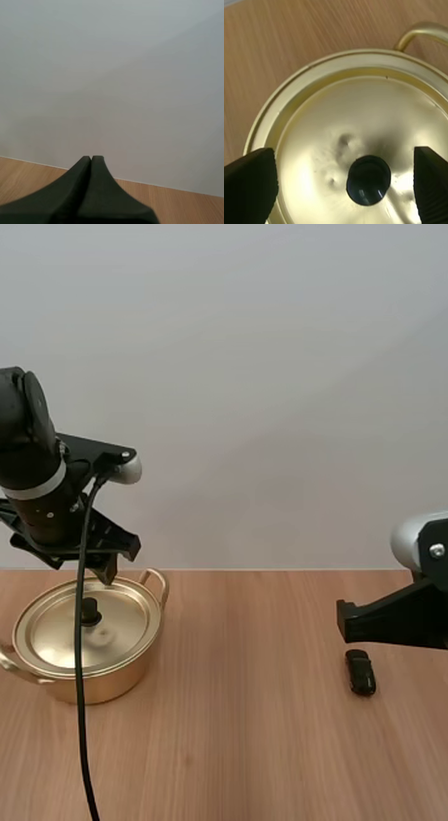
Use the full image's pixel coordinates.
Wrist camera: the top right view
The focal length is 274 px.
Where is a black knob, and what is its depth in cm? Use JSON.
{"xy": [369, 180], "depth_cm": 15.8}
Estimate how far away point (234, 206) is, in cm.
9.0
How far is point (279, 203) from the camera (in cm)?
18.6
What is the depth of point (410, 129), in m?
0.185
